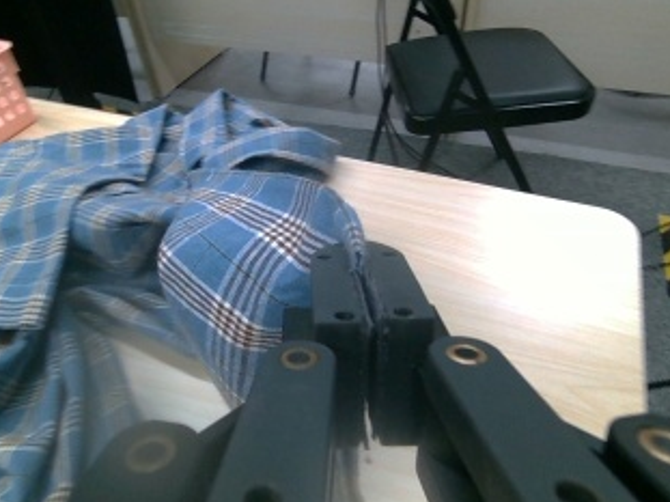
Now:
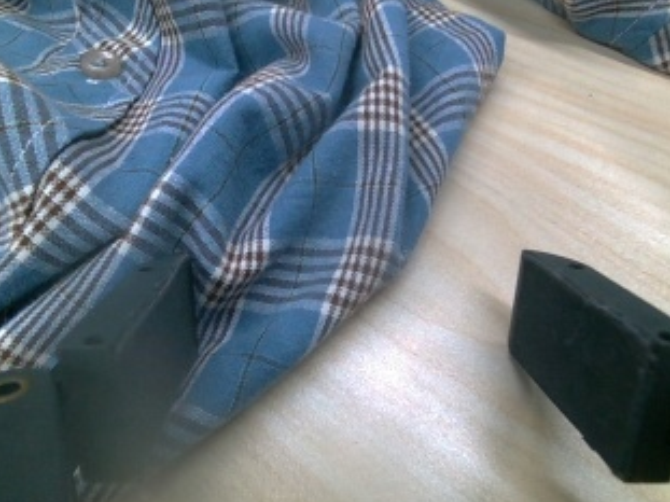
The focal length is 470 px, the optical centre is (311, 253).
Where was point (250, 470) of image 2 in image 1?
out of view
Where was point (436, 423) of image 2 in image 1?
out of view
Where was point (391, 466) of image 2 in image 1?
out of view
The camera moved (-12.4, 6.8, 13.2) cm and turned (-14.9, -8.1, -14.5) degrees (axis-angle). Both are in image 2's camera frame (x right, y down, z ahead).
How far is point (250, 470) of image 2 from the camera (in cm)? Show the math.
In image 1: out of view, so can't triangulate
Estimated depth ≈ 9.4 cm
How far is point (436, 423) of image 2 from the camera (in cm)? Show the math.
In image 1: out of view, so can't triangulate
Estimated depth ≈ 9.7 cm
